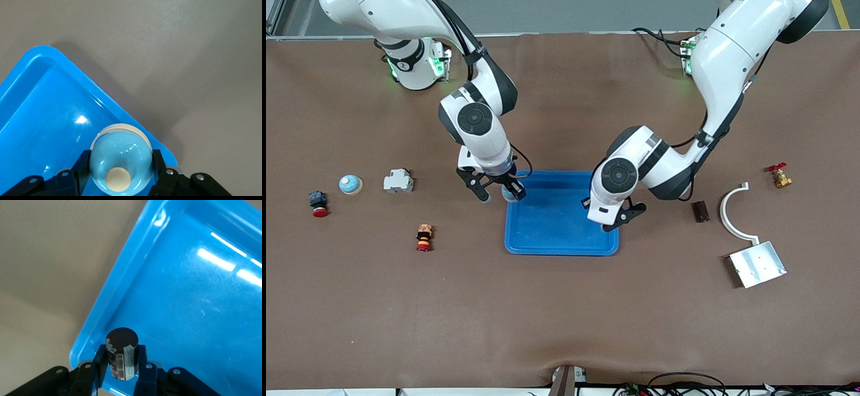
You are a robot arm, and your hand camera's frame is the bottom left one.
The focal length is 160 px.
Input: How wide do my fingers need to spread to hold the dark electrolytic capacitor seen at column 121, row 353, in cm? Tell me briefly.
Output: About 2.5 cm, judging by the image.
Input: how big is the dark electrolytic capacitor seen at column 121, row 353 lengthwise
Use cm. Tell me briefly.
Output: About 4.9 cm.
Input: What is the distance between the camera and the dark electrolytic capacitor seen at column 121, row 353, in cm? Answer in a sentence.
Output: That's 13.0 cm.
